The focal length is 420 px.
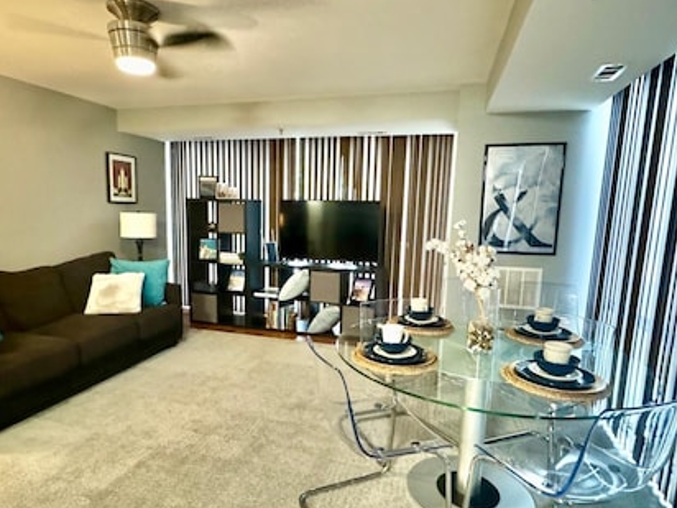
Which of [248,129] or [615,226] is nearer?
[615,226]

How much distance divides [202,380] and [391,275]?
2.64 m

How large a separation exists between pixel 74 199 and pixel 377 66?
11.0ft

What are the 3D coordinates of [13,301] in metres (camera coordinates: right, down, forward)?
(-2.75, 0.41, 3.39)

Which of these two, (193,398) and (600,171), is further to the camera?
(600,171)

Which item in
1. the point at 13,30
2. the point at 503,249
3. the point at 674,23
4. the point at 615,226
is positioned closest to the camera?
the point at 674,23

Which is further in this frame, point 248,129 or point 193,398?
point 248,129

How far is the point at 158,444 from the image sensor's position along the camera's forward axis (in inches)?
98.2

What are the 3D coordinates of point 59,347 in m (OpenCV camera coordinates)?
(-2.04, 0.69, 2.93)

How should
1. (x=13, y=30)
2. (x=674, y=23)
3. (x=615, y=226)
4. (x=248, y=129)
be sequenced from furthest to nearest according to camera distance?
(x=248, y=129)
(x=615, y=226)
(x=13, y=30)
(x=674, y=23)

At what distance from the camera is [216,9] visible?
7.75ft

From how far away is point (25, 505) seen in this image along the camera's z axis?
1905 mm

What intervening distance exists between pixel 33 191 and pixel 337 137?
325 cm

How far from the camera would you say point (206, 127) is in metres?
4.69

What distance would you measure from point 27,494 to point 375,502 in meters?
1.77

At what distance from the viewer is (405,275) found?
5189 millimetres

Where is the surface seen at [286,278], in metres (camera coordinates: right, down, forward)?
(-0.68, 0.33, 5.28)

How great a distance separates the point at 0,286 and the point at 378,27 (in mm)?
3546

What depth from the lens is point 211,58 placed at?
3133 millimetres

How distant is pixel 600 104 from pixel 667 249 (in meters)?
1.61

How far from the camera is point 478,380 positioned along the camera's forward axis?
1.84m

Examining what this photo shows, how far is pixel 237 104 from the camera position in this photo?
452cm

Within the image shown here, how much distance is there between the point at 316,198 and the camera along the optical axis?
535 centimetres
